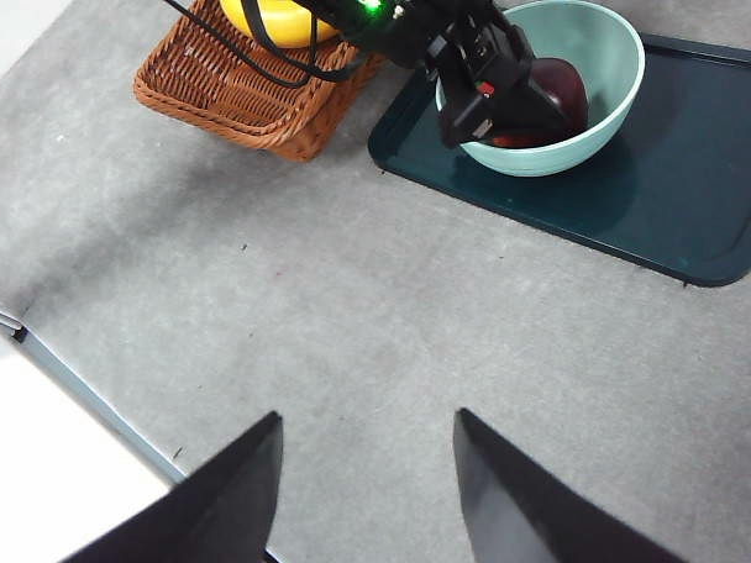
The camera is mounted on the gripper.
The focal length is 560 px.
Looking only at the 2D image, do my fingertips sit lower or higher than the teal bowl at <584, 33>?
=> Lower
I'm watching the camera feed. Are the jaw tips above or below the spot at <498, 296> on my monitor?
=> Below
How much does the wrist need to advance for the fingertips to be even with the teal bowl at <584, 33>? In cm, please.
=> 28.3cm
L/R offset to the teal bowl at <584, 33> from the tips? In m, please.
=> 0.138m to the right
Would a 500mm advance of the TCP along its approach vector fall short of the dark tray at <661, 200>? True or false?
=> False
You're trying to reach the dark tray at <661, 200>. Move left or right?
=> Right
